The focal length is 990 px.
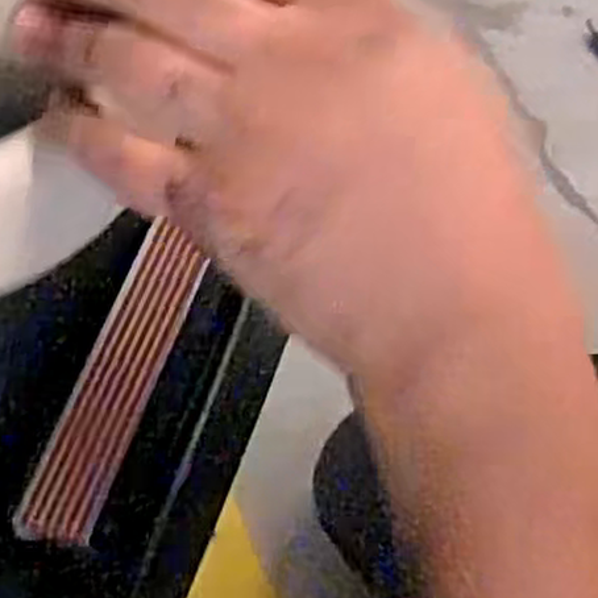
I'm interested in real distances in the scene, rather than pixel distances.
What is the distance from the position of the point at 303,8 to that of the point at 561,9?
1163 mm

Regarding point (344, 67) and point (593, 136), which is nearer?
point (344, 67)

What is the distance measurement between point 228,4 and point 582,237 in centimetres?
94.2

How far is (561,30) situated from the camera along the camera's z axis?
130.3cm

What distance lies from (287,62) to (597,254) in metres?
0.94

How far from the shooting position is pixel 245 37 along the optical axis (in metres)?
0.25

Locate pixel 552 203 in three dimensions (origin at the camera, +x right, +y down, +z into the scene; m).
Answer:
(0.299, -0.113, 1.147)

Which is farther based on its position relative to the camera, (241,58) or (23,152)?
(23,152)

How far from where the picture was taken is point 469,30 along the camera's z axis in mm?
1314

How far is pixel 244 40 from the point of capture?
0.25m

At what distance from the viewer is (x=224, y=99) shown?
24.6 cm

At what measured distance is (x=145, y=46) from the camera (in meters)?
0.25

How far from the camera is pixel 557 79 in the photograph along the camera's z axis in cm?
126.2

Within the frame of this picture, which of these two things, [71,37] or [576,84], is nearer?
[71,37]

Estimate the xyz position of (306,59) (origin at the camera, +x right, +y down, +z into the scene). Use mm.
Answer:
(2, -61, 248)

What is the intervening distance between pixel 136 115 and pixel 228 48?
3.0 centimetres

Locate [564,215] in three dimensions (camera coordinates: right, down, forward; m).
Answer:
(0.313, -0.098, 1.143)

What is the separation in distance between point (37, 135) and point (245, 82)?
0.07m

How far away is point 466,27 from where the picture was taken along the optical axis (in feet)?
4.32

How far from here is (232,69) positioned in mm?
247

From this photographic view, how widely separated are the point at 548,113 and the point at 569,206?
146mm

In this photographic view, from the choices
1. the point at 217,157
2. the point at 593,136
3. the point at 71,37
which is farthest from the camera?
the point at 593,136

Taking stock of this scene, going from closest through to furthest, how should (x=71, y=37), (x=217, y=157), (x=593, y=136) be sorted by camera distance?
1. (x=217, y=157)
2. (x=71, y=37)
3. (x=593, y=136)
